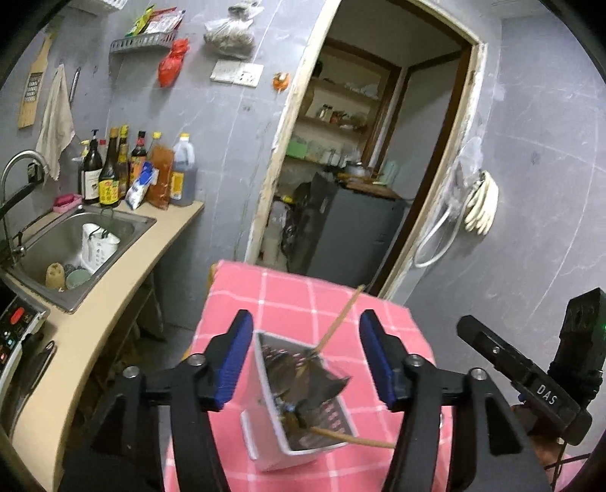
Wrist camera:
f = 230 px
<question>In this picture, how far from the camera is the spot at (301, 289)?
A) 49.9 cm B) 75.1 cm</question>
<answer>A</answer>
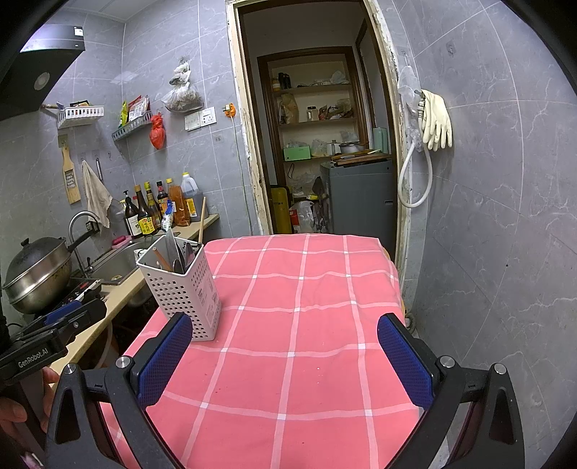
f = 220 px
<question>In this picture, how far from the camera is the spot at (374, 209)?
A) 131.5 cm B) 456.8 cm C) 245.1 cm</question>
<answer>A</answer>
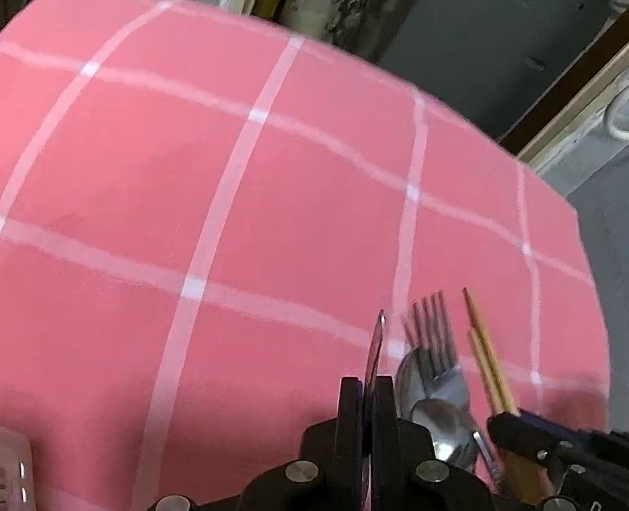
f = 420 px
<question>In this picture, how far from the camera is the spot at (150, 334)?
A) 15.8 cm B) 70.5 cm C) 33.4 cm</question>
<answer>A</answer>
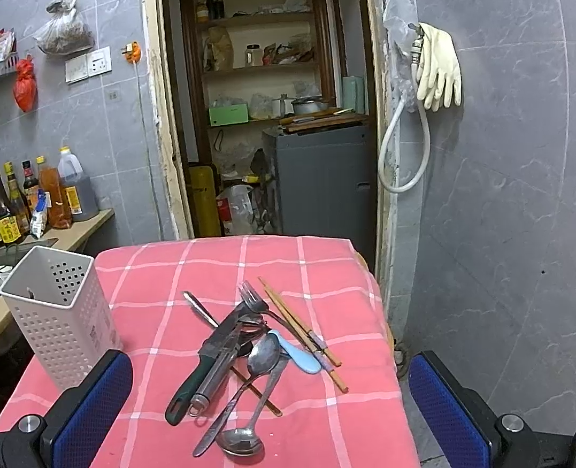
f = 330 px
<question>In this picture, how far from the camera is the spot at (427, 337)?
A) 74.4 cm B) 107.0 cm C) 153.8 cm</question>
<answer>B</answer>
